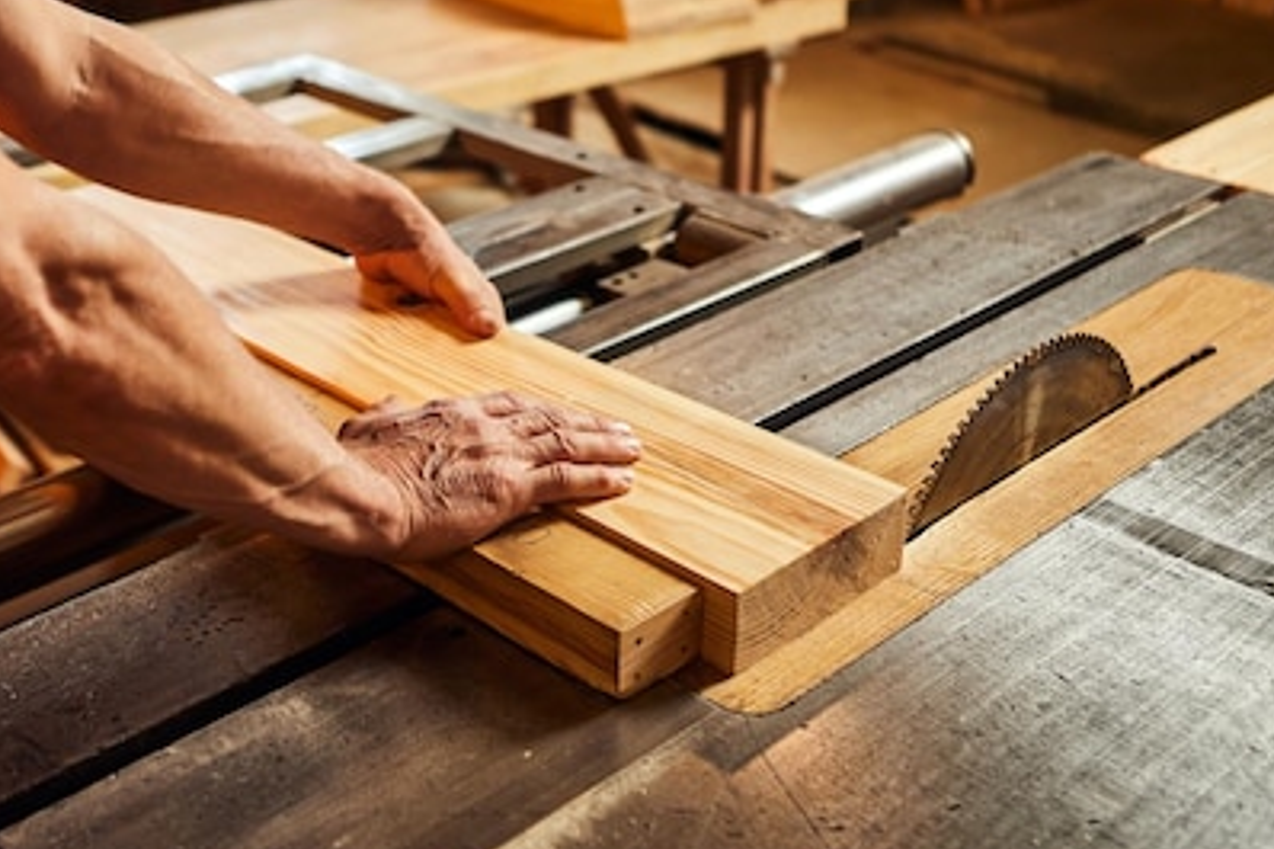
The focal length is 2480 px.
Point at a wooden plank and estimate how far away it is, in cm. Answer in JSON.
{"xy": [689, 469], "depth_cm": 184.3}
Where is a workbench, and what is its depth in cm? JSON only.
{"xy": [516, 56], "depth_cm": 309.1}
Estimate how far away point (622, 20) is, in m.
3.099
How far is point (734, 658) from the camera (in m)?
1.718
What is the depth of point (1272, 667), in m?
1.693
